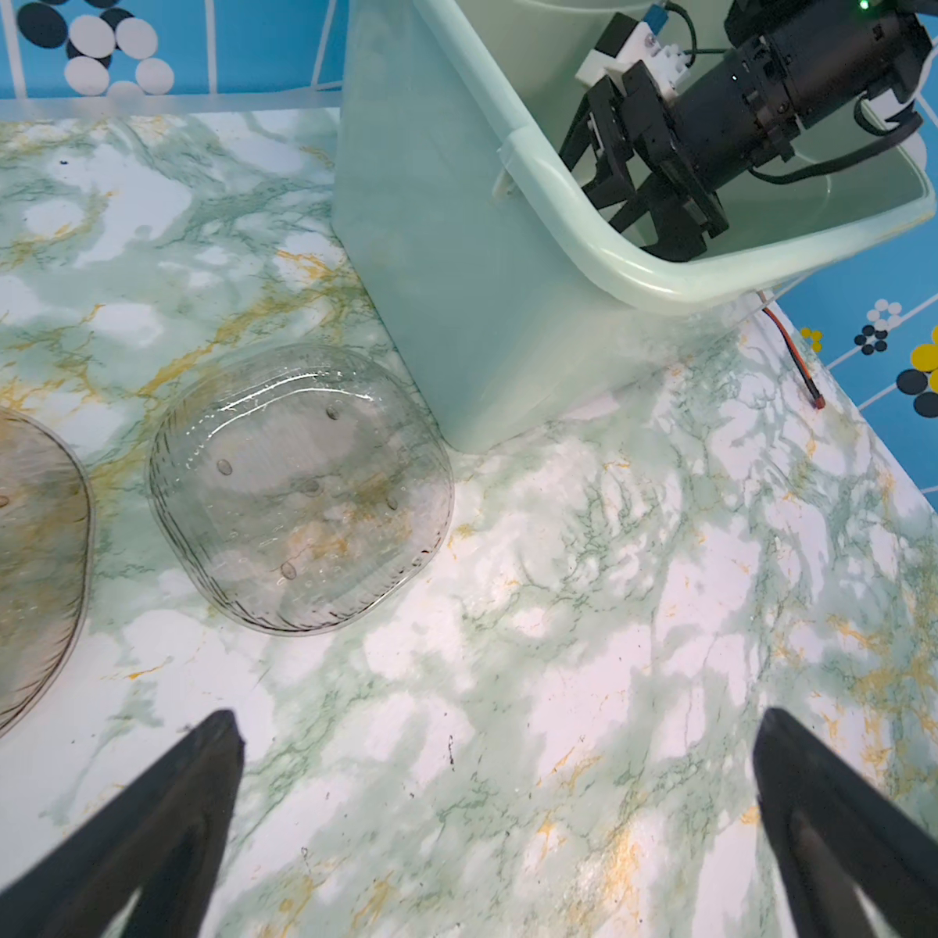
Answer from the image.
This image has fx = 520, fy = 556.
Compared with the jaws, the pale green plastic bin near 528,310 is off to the right.
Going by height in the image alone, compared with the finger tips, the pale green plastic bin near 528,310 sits higher.
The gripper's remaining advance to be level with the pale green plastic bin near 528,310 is 6.4 in.
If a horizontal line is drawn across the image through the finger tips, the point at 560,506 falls above it.
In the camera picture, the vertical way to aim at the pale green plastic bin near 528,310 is up.
